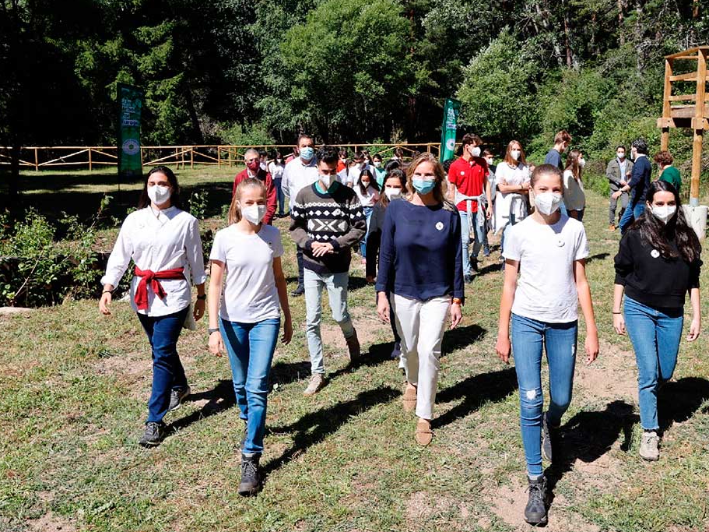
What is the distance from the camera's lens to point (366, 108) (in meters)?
44.5

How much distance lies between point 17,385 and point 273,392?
7.16 feet

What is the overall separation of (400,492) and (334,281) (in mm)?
2210

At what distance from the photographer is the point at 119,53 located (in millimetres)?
38841

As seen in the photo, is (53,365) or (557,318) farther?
(53,365)

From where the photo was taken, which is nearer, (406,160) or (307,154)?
(307,154)

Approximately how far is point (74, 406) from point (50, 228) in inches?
186

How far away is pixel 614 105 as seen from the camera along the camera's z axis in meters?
31.5

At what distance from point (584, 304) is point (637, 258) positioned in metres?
0.75

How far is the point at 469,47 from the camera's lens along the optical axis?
1730 inches

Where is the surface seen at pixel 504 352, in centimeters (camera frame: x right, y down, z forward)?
(86, 49, 411)

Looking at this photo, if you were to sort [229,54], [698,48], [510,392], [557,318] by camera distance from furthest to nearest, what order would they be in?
[229,54] → [698,48] → [510,392] → [557,318]

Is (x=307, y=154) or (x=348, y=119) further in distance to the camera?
(x=348, y=119)

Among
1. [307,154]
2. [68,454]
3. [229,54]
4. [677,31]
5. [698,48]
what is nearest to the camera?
[68,454]

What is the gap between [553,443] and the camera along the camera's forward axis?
472cm

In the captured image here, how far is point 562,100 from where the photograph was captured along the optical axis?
1359 inches

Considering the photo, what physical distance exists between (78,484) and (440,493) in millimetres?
2242

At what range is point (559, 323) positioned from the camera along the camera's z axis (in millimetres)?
4029

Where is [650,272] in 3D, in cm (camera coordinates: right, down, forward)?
(184, 4, 449)

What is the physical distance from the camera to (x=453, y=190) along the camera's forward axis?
25.6 ft

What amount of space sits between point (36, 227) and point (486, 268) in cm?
620

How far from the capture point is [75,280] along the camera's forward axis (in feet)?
29.3

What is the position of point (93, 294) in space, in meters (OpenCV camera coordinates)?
(-3.30, 0.35, 9.07)
